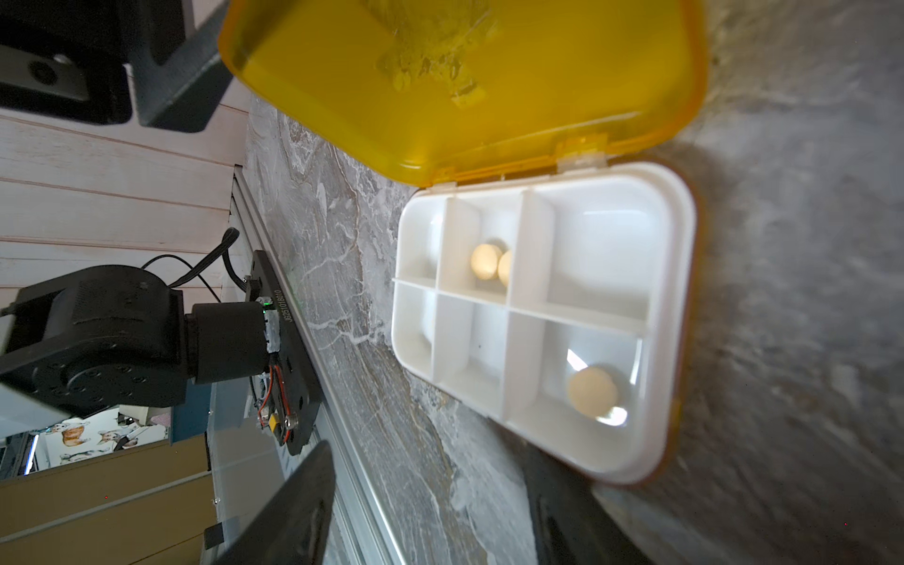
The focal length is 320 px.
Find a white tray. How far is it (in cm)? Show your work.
Pixel: (598, 230)
Endpoints: (520, 435), (554, 175)
Apparent size = √((554 - 520)² + (435 - 175)²) = 262 px
True size ≈ 6.4 cm
Depth = focal length · true size / apparent size = 320 · 6.4 / 262 = 7.8 cm
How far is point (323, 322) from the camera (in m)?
0.224
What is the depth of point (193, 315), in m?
0.238
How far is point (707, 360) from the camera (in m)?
0.068
